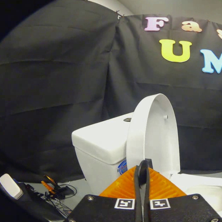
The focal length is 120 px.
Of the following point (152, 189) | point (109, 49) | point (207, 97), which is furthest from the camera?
point (109, 49)

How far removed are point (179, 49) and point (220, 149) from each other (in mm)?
1192

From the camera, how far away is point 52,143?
76.9cm

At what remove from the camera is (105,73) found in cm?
106.9

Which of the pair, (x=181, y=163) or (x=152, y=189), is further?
(x=181, y=163)

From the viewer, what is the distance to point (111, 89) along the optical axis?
107.9 cm

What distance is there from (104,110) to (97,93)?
0.191 metres

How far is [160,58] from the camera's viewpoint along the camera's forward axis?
921 mm

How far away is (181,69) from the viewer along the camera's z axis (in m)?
0.838

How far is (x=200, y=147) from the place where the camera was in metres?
0.748

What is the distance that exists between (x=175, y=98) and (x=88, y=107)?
0.734m

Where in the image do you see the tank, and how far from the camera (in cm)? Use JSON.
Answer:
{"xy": [103, 138], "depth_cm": 19.7}

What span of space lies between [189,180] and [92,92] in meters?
0.971

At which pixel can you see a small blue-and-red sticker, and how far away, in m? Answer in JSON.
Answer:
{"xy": [122, 167], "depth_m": 0.180}

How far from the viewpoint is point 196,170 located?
30.07 inches

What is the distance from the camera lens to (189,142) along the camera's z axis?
0.807 metres

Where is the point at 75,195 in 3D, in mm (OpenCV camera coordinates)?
(-359, 736, 676)

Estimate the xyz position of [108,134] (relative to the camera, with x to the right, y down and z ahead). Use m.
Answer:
(-0.005, 0.051, 0.216)

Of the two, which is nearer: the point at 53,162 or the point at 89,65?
the point at 53,162
